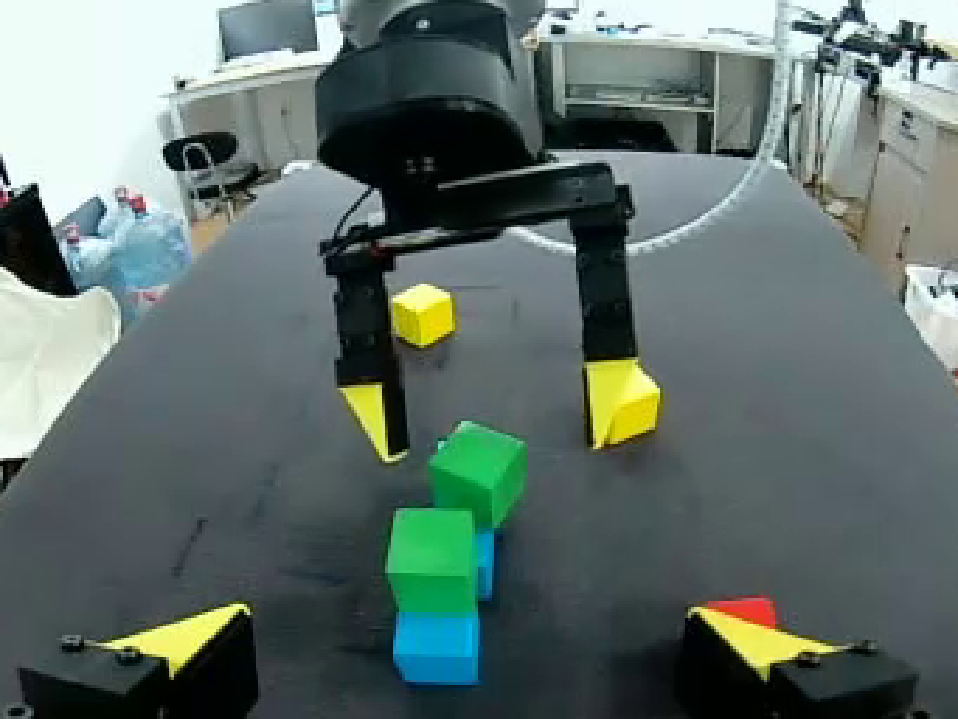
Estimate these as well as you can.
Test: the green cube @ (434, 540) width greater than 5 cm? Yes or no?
No
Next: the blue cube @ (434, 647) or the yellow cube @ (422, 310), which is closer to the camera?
The blue cube
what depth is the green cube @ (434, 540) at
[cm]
Around 21.6 cm
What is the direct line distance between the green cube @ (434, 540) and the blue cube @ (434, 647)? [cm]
Around 4.1 cm
